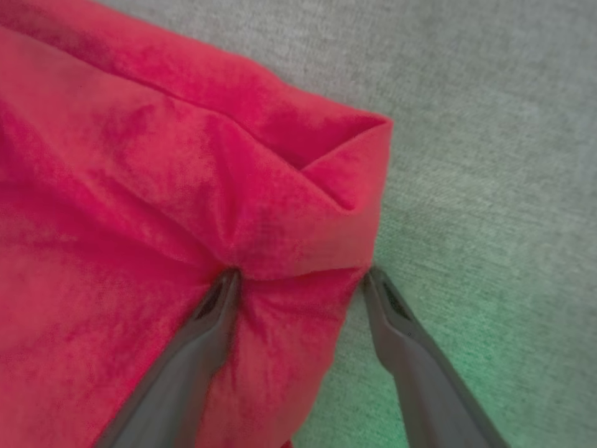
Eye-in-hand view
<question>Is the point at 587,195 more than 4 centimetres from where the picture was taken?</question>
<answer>yes</answer>
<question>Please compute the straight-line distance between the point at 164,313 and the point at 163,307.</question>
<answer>0.2 centimetres</answer>
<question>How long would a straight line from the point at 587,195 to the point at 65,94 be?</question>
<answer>15.7 centimetres</answer>
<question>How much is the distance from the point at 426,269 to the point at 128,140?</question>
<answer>9.7 centimetres</answer>
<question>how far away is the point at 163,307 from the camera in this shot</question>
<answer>9.5 centimetres</answer>
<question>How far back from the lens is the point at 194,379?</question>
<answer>6.8 centimetres</answer>
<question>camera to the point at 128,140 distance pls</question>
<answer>9.2 centimetres</answer>
